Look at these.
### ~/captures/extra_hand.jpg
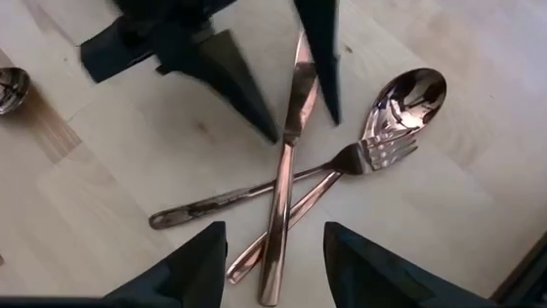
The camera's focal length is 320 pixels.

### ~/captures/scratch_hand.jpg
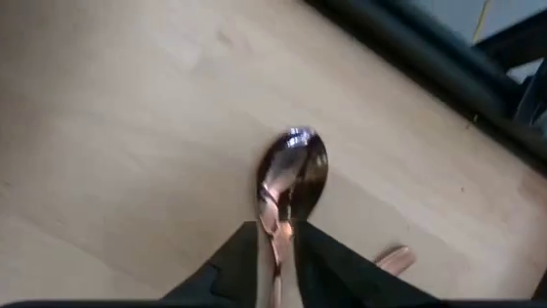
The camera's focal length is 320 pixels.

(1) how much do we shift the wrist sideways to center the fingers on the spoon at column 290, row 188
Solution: right: 1.1 centimeters
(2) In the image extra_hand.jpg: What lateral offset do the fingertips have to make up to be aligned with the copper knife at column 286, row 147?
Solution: right: 1.9 centimeters
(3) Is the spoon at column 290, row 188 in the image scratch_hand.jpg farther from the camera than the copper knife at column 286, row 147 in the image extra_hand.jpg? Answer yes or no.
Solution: no
